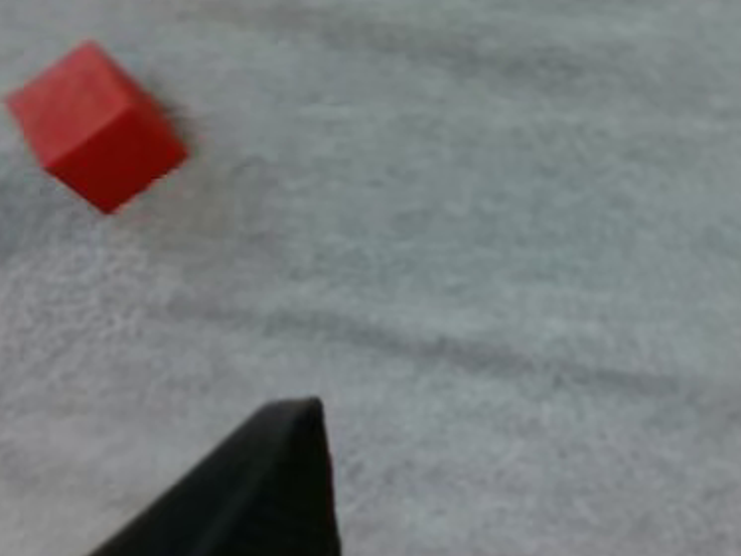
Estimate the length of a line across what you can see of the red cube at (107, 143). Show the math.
Actual size ≈ 5.5 cm
Edge pixels: (52, 66), (141, 191)
Apparent size = √((141 - 52)² + (191 - 66)²) = 153 px
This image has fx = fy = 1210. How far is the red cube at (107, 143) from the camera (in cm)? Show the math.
Distance from the camera = focal length · actual size / apparent size = 1210 · 5.5 / 153 = 43.5 cm
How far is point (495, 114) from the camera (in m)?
0.44
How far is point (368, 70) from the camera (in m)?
0.46
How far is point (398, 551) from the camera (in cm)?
38.0
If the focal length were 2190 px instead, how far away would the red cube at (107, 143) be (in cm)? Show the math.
Distance from the camera = focal length · actual size / apparent size = 2190 · 5.5 / 153 = 78.7 cm
